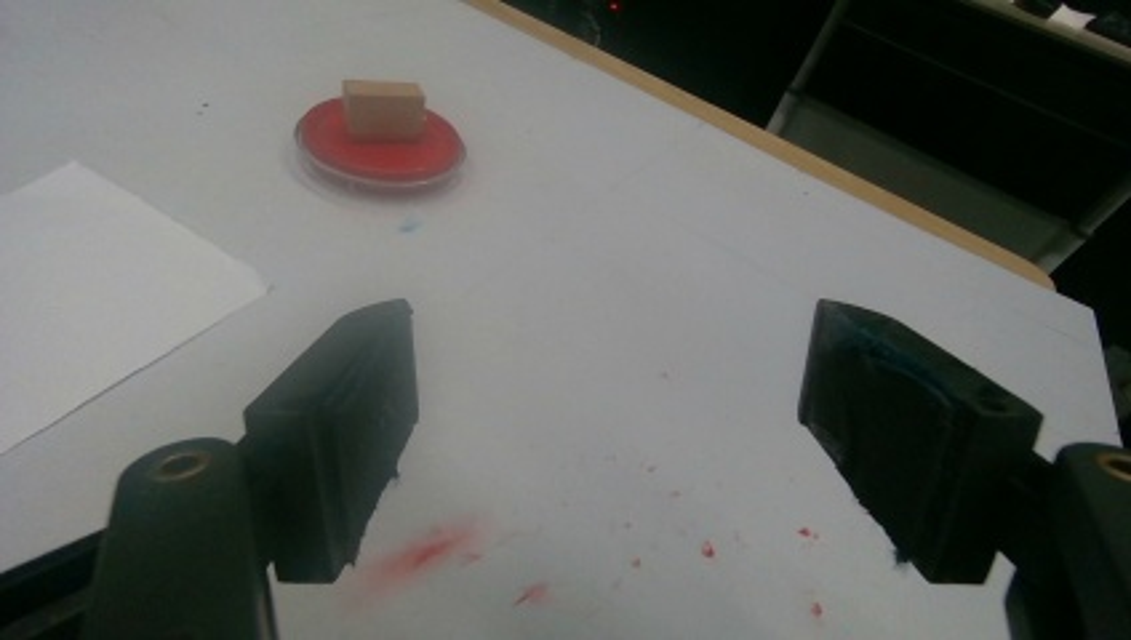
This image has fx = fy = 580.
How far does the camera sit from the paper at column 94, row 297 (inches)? Approximately 7.6 in.
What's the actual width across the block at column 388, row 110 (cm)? Best guess: 3.6 cm.
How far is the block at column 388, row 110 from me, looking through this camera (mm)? It's about 266 mm away.
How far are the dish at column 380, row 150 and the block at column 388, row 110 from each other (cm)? Around 1.9 cm, point to point.
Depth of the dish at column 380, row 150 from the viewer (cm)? The camera is 27.2 cm from the dish at column 380, row 150.
